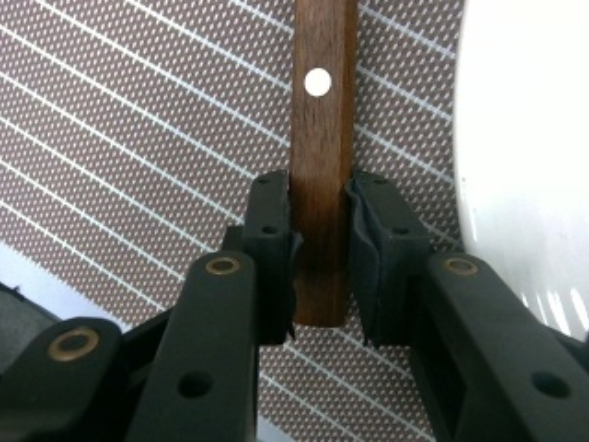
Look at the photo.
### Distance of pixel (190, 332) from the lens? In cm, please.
Approximately 6.0 cm.

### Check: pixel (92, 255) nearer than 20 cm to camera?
Yes.

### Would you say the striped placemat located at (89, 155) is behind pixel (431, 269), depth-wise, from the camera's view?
Yes.

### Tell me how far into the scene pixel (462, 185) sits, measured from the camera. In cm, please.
Approximately 6.6 cm.

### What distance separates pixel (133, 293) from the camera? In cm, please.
Approximately 12.6 cm.

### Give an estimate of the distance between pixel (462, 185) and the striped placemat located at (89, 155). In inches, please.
Approximately 4.2 in.

